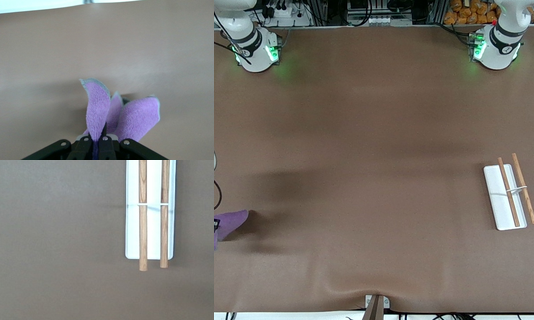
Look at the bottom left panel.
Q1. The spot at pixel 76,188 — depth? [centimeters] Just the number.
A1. 63

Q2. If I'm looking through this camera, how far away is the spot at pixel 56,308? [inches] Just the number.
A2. 26

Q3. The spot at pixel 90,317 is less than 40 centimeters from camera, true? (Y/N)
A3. N

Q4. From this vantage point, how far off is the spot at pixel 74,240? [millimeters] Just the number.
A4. 647

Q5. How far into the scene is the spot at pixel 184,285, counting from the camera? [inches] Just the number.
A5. 25

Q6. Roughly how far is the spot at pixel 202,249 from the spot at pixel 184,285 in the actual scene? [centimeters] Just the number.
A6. 9

